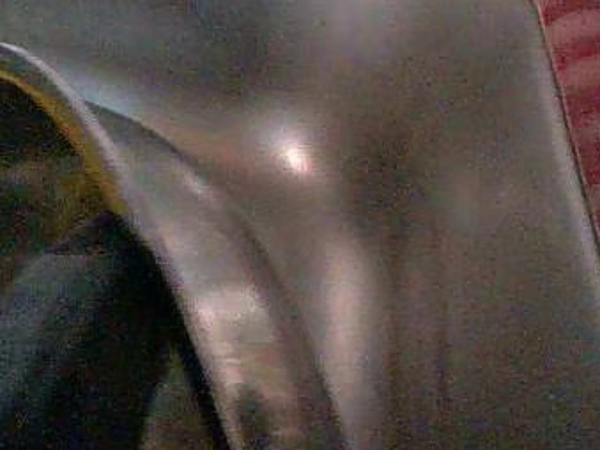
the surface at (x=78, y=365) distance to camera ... 0.069 m.
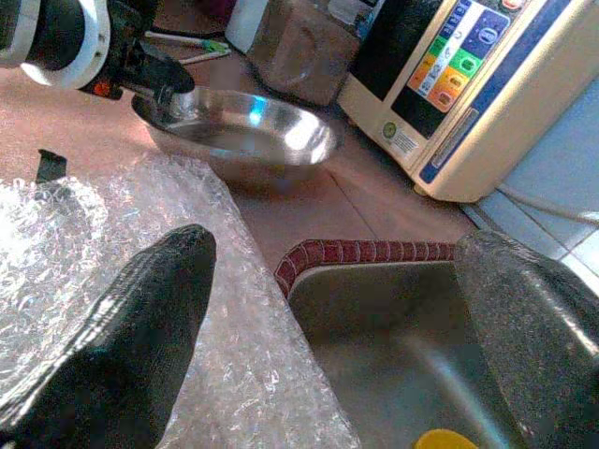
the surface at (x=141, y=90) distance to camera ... 0.247 m.
